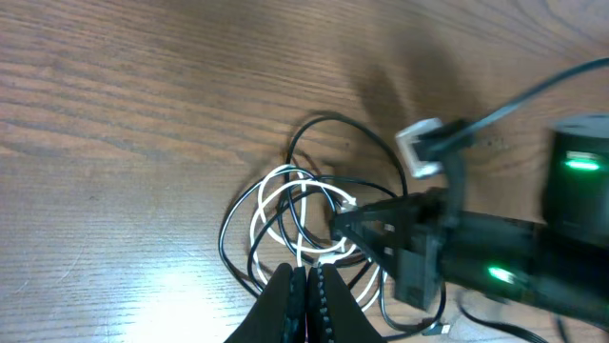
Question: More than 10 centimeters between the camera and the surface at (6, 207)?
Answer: yes

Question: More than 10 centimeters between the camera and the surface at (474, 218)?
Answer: yes

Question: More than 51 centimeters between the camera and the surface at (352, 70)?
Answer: no

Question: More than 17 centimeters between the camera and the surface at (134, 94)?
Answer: yes

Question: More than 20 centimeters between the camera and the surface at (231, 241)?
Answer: yes

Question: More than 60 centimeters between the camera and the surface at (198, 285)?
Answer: no

